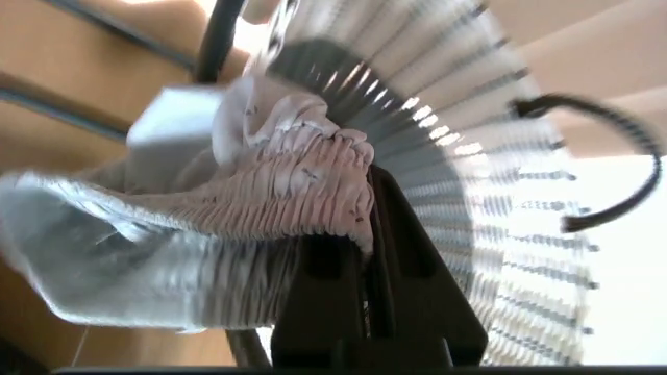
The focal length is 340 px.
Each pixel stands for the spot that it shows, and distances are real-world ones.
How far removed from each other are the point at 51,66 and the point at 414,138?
1.752 ft

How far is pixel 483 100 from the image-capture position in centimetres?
38.6

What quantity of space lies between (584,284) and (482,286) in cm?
12.6

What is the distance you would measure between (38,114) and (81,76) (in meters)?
0.08

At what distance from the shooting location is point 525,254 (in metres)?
0.41

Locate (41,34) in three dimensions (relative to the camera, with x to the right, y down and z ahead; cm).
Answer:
(-41.6, -21.8, 47.3)

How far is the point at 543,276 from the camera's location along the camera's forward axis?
0.40m

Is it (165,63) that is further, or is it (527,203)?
(165,63)

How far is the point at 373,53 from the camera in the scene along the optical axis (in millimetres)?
425

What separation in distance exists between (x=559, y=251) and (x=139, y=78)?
0.63 metres

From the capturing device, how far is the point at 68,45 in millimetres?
487

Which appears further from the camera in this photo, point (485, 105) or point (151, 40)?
point (151, 40)

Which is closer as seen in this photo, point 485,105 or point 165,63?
point 485,105

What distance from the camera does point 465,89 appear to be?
39.3cm

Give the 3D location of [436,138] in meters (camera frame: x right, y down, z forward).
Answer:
(0.145, -0.068, 0.465)

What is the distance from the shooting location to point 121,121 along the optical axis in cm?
51.7

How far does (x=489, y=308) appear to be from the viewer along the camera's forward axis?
0.45 m

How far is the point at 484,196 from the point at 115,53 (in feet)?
1.92

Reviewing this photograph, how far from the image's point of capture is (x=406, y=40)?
39.2 cm

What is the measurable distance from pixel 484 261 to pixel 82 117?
24.29 inches

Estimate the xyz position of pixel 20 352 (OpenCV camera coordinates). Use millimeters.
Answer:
(-411, 219, 437)
